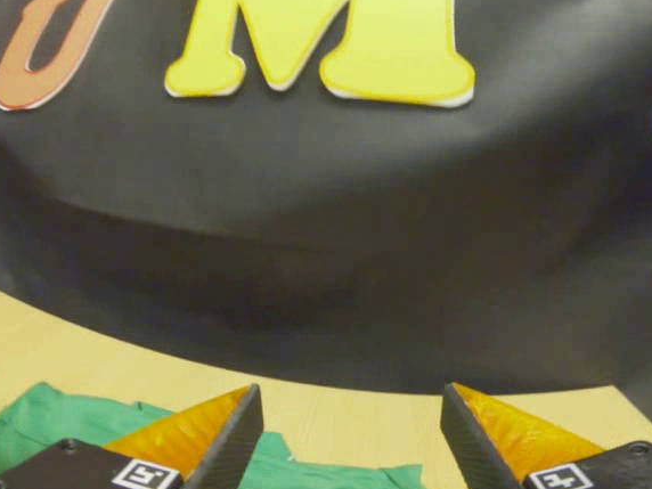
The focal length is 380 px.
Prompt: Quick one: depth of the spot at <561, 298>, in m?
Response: 0.341

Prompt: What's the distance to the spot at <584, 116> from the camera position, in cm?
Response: 26.3

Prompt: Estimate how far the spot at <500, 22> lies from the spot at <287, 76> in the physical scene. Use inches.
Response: 8.7

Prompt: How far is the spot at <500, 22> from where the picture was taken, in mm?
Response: 258

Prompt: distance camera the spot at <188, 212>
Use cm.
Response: 38.5

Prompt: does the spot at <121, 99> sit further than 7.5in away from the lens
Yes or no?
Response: yes

